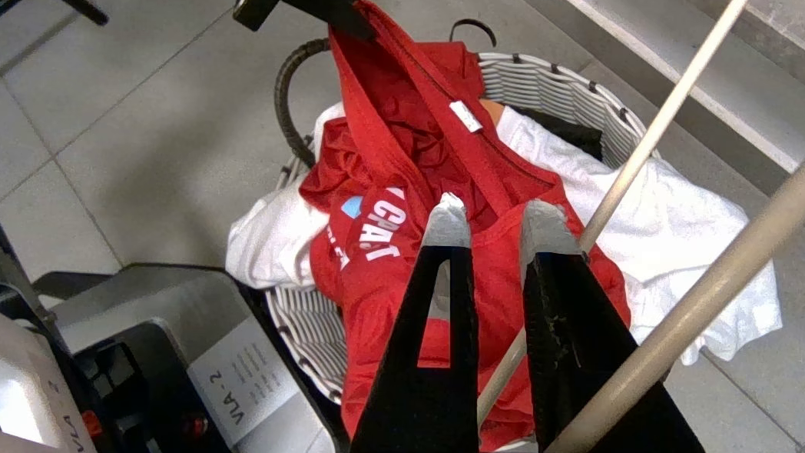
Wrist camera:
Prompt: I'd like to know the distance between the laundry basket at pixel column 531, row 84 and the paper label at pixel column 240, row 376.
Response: ~423 mm

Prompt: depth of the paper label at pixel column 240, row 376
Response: ~528 mm

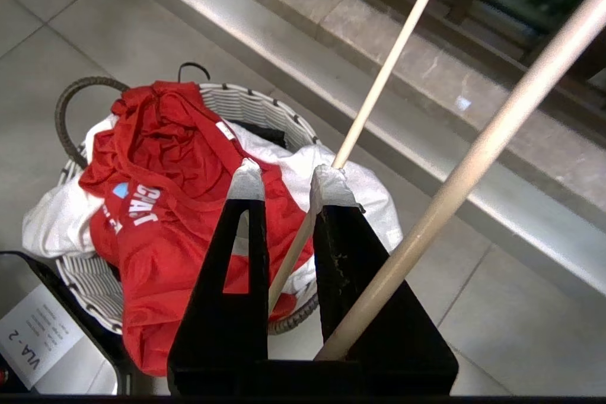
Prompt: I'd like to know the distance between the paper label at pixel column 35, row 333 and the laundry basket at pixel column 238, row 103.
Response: ~426 mm

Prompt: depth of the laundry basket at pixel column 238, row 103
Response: ~568 mm

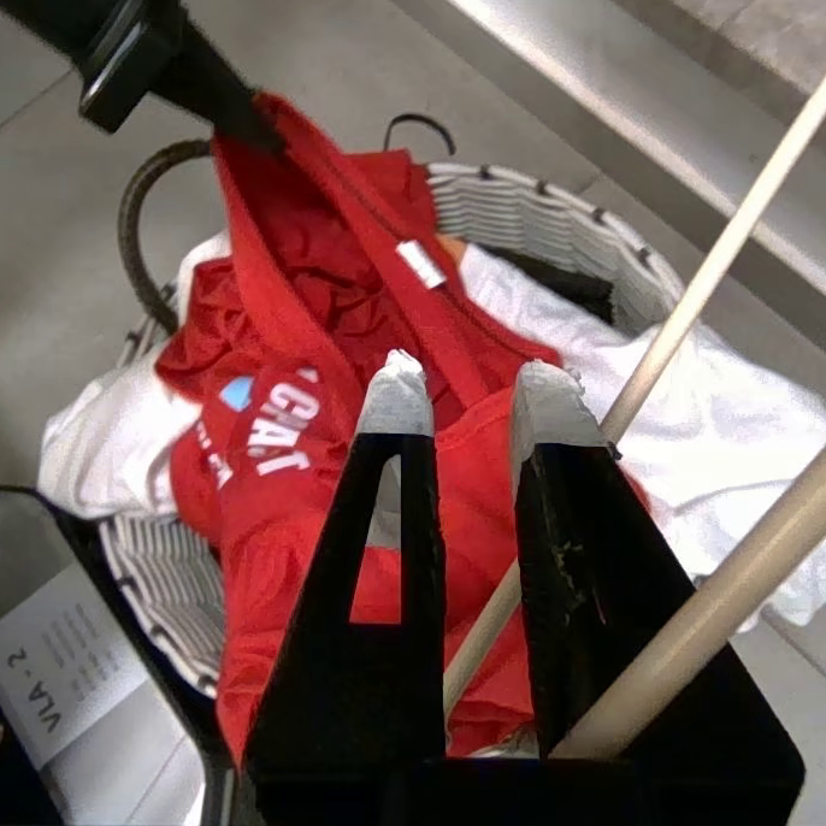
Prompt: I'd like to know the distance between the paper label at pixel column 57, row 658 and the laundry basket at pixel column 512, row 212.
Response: ~425 mm

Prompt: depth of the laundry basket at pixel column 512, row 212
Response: ~510 mm

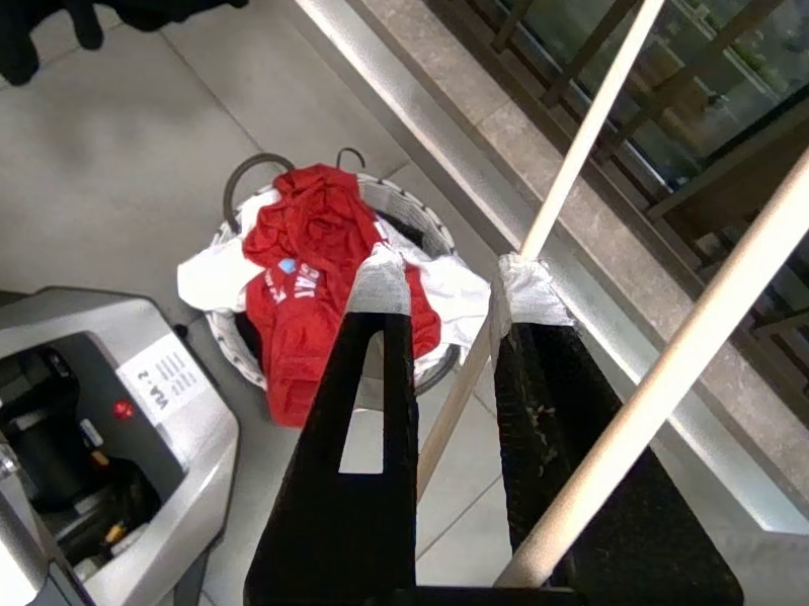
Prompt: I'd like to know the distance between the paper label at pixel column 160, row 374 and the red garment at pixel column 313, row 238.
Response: ~302 mm

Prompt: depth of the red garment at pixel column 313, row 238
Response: ~912 mm

